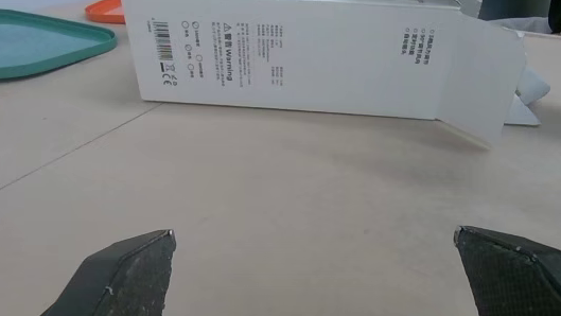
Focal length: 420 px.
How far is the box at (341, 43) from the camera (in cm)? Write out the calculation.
Actual span ≈ 27.8 cm
Edges: (125, 14), (523, 68)
Span in pixels = √((523 − 125)² + (68 − 14)²) = 402 px
Distance from the camera = focal length × actual span ÷ span in pixels = 420 × 27.8 ÷ 402 = 29.0 cm
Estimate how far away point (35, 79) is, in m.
0.381
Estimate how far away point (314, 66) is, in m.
0.317
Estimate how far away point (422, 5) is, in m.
0.287
